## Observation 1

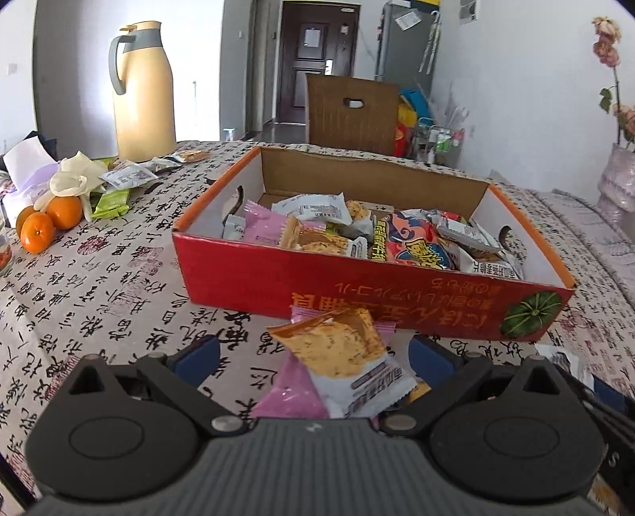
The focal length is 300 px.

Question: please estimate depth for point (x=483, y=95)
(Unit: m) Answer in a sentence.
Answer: The camera is separated from point (x=483, y=95) by 1.432 m.

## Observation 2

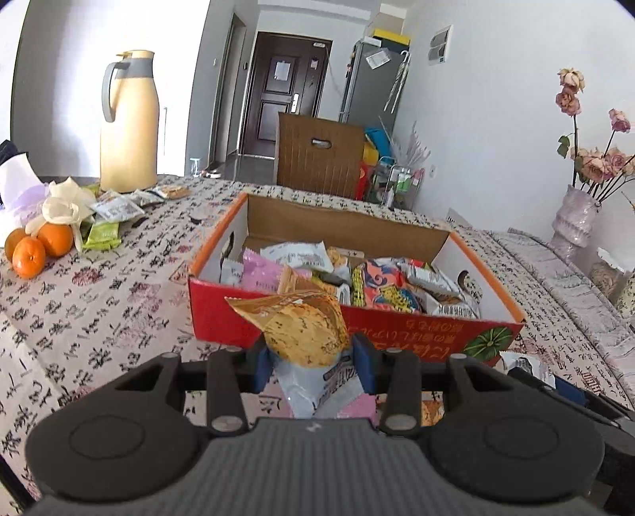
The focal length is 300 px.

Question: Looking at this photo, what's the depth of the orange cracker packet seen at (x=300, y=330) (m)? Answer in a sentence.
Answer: The distance between the lens and the orange cracker packet seen at (x=300, y=330) is 0.133 m.

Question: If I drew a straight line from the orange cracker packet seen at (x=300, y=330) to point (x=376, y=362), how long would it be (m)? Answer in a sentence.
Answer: The distance from the orange cracker packet seen at (x=300, y=330) to point (x=376, y=362) is 0.042 m.

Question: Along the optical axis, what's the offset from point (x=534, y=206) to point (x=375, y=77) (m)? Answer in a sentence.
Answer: How much farther point (x=375, y=77) is than point (x=534, y=206) from the camera: 1.644 m.

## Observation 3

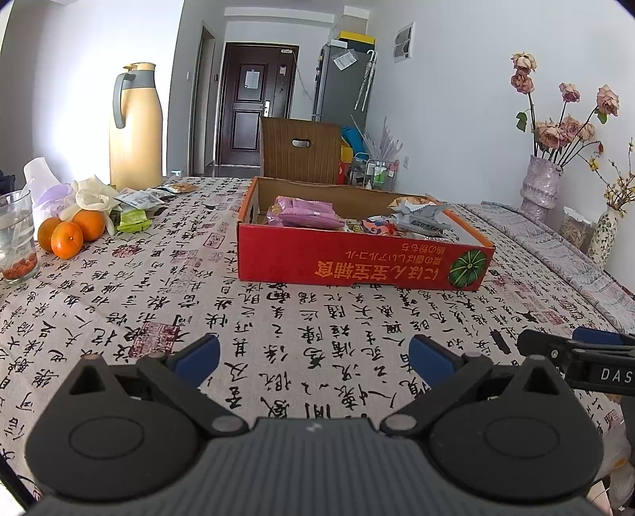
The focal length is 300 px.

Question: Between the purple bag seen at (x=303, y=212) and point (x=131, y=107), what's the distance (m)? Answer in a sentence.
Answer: The vector from the purple bag seen at (x=303, y=212) to point (x=131, y=107) has a length of 0.510 m.

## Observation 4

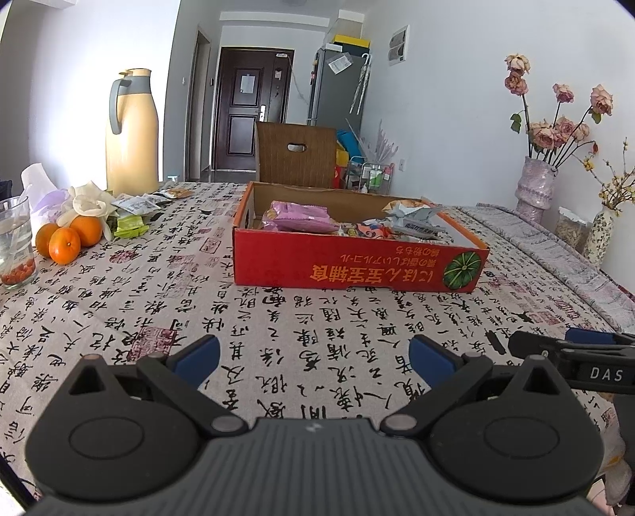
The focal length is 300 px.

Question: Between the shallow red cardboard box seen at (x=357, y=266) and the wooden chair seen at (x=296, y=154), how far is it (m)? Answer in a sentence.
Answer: The 3D distance between the wooden chair seen at (x=296, y=154) and the shallow red cardboard box seen at (x=357, y=266) comes to 1.077 m.

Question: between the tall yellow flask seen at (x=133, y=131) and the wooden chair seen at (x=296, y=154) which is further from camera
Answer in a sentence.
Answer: Between the tall yellow flask seen at (x=133, y=131) and the wooden chair seen at (x=296, y=154), the greater distance from the camera belongs to the wooden chair.

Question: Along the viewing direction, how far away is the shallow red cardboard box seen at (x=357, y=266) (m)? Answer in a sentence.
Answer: Measured from the camera, the shallow red cardboard box seen at (x=357, y=266) is 0.337 m away.

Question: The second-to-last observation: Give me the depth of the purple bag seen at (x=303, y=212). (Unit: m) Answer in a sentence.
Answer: The estimated depth of the purple bag seen at (x=303, y=212) from the camera is 0.345 m.

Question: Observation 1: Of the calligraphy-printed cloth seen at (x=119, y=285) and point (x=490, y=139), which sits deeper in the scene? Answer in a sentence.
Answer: Between the calligraphy-printed cloth seen at (x=119, y=285) and point (x=490, y=139), the more distant from the lens is point (x=490, y=139).

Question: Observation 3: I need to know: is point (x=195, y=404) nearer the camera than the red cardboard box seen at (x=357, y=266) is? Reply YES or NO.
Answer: YES

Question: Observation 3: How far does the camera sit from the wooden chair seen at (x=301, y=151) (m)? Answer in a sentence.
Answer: The wooden chair seen at (x=301, y=151) has a depth from the camera of 1.274 m.

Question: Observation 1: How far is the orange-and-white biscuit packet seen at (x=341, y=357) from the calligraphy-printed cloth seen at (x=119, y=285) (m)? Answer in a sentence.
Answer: The distance of the orange-and-white biscuit packet seen at (x=341, y=357) from the calligraphy-printed cloth seen at (x=119, y=285) is about 0.222 m.

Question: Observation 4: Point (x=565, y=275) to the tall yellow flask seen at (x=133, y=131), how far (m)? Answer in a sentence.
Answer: Point (x=565, y=275) and the tall yellow flask seen at (x=133, y=131) are 1.004 m apart.

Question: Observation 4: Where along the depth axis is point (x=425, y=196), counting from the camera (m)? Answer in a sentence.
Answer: The distance from the camera to point (x=425, y=196) comes out to 1.733 m.

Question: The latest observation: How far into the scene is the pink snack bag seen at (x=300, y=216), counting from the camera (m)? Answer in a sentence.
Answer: Seen from the camera, the pink snack bag seen at (x=300, y=216) lies at a depth of 0.353 m.

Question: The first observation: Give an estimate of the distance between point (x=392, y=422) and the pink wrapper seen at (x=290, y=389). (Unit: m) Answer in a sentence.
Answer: The pink wrapper seen at (x=290, y=389) lies at a distance from point (x=392, y=422) of about 0.112 m.

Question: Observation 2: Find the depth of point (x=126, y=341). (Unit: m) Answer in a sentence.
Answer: In camera coordinates, point (x=126, y=341) has a depth of 0.230 m.

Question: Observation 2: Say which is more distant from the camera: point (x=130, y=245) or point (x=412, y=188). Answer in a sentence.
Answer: For point (x=130, y=245) versus point (x=412, y=188), the deeper object is point (x=412, y=188).

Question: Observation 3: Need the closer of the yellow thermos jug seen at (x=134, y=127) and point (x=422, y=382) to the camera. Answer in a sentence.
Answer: Comparing the yellow thermos jug seen at (x=134, y=127) and point (x=422, y=382), the smaller distance from the camera belongs to point (x=422, y=382).

